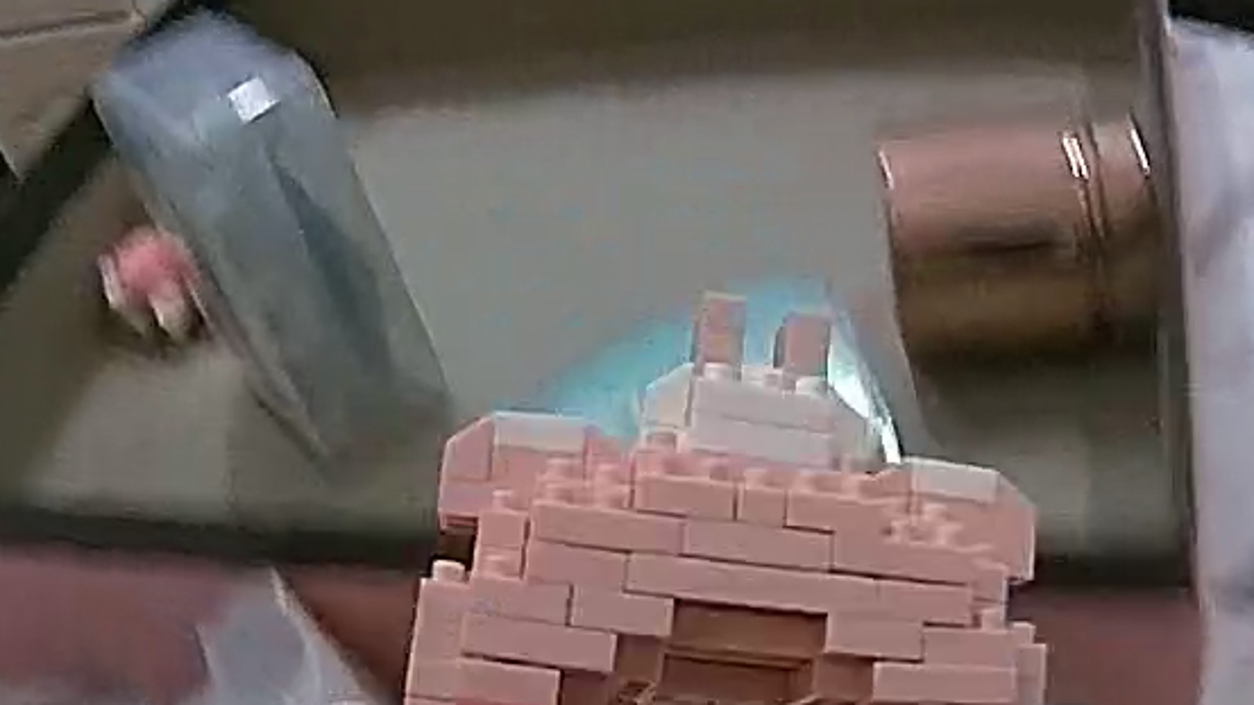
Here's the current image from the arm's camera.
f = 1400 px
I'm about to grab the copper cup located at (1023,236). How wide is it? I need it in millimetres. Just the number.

52

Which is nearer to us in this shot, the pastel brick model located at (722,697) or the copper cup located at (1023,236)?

pastel brick model

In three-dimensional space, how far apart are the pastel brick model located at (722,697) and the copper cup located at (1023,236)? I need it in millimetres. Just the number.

174

